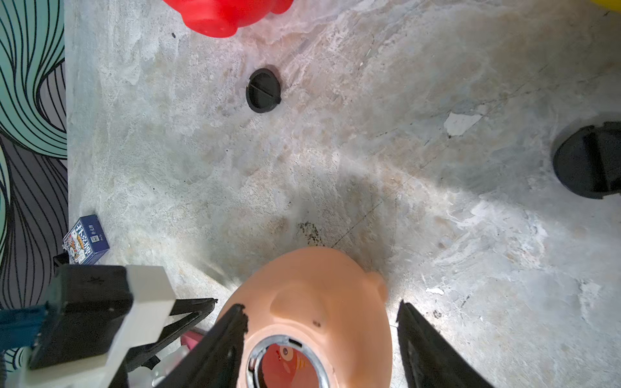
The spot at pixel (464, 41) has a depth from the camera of 14.0 centimetres.
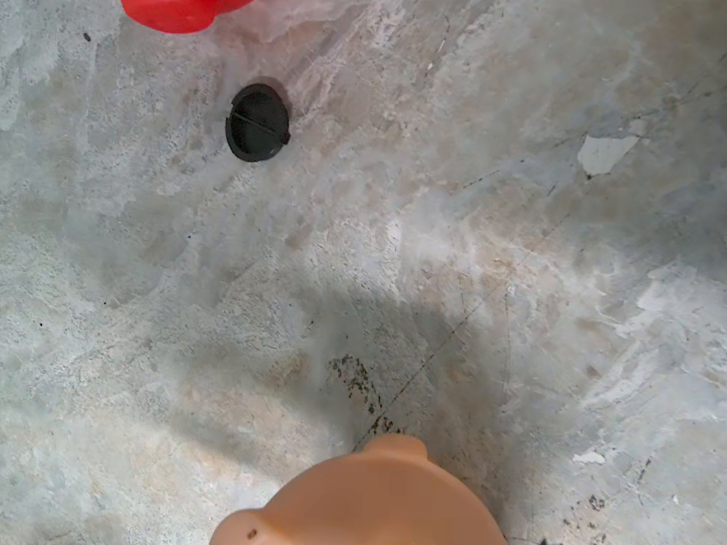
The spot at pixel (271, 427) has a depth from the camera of 23.6 centimetres.
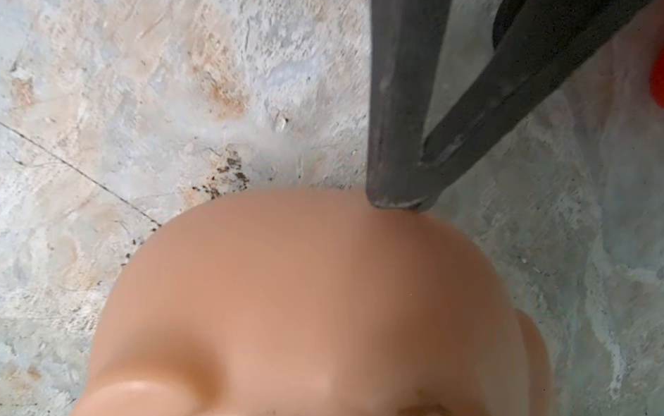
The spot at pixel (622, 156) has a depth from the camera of 22.5 centimetres.
